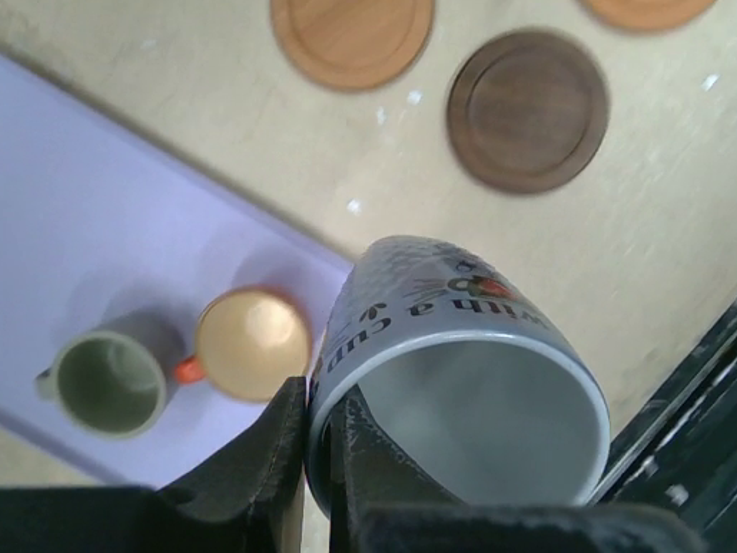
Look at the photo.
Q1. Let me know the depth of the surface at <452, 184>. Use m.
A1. Estimated at 0.333 metres.

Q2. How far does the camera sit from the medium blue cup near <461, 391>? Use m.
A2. The depth is 0.177 metres.

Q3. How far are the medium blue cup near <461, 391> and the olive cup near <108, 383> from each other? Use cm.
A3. 26.2 centimetres or so.

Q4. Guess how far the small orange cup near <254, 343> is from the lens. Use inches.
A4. Close to 11.8 inches.

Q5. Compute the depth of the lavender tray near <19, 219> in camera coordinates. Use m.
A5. Looks like 0.343 metres.

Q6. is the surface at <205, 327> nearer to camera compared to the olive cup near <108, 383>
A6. yes

